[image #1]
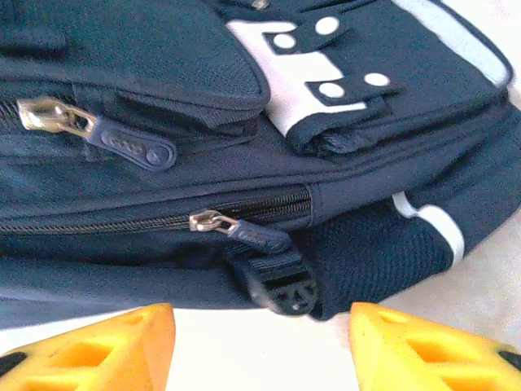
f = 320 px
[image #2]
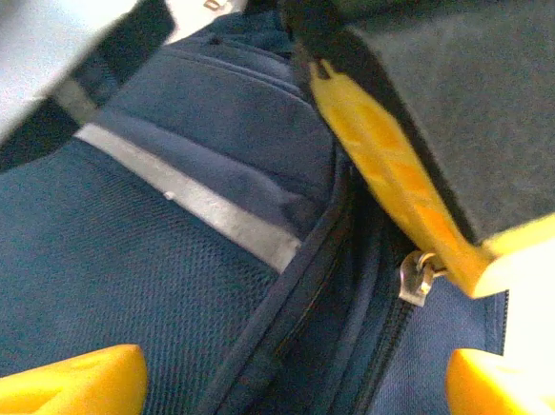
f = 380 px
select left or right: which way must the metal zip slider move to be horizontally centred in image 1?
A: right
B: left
A
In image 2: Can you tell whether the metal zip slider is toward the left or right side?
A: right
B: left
A
